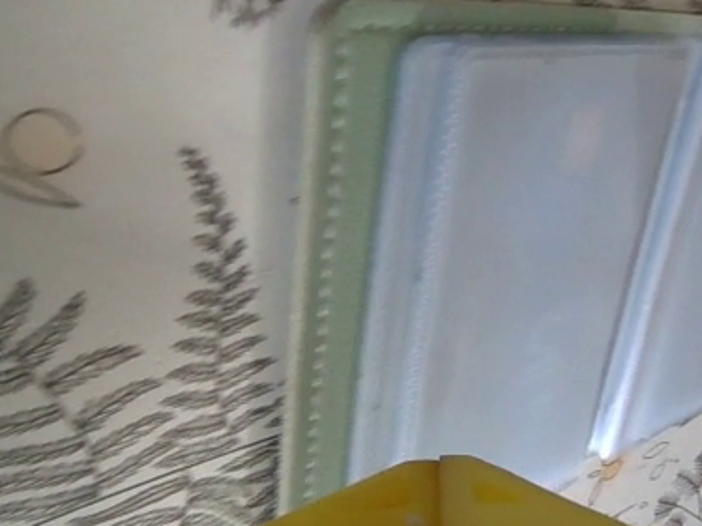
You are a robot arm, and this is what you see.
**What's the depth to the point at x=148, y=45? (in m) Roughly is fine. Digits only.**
0.08

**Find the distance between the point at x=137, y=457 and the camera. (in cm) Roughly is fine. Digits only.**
10

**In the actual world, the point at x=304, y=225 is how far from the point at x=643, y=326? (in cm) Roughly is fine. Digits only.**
9

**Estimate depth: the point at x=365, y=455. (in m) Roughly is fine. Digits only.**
0.12

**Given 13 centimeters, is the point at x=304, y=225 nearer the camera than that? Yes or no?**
yes

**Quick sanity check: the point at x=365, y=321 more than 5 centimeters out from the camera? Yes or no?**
yes

